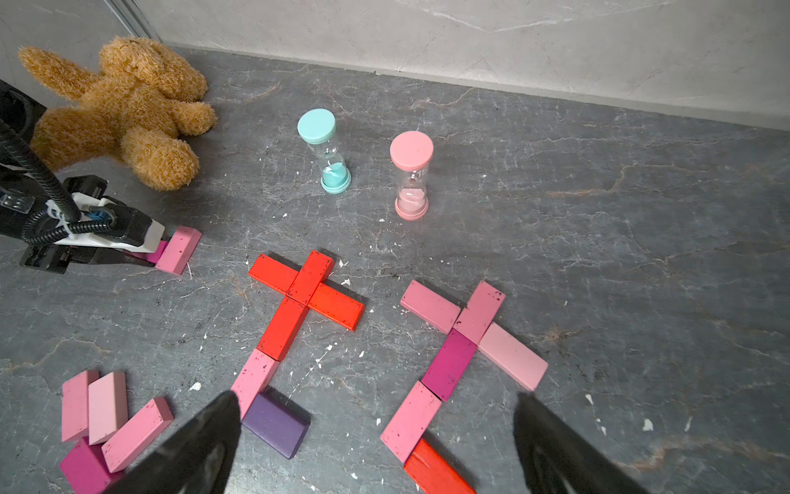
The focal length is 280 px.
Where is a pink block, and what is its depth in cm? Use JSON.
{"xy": [138, 433], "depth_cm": 28.4}
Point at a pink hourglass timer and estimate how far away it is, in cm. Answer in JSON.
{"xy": [410, 148], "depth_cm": 28.1}
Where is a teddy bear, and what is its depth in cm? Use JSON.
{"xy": [138, 105], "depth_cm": 42.5}
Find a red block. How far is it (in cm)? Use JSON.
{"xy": [281, 332], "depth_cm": 30.5}
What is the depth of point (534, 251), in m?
0.32
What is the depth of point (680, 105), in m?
0.40
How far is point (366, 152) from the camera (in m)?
0.41
